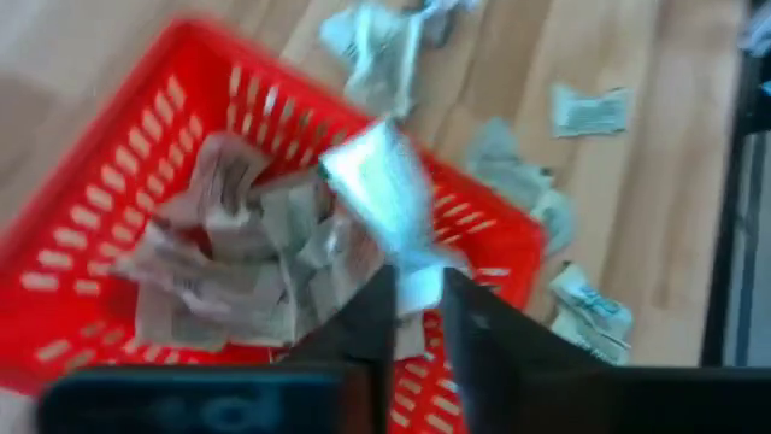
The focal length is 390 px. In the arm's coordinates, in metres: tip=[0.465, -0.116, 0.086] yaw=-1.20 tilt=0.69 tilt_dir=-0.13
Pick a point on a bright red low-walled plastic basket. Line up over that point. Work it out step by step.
Bright red low-walled plastic basket: pixel (205, 80)
Spot straight below the gripper: (348, 300)
Gap right in the image ≈ -0.067 m
Gap up in the image ≈ 0.075 m
Image right, in the arm's axes = (cos(yaw), sin(yaw)) = (cos(-1.20), sin(-1.20)) = (0.362, -0.932)
Image up, in the arm's axes = (-sin(yaw), cos(yaw)) = (0.932, 0.362)
Move = gap right * image right + gap up * image up = -0.067 * (0.362, -0.932) + 0.075 * (0.932, 0.362) = (0.046, 0.090) m
New position = tip + move = (0.465, -0.116) + (0.046, 0.090) = (0.511, -0.026) m
Length of the move = sqrt(0.046^2 + 0.090^2) = 0.101 m
Lined up before moving (within 0.02 m)? 0.101 >= 0.02, so no
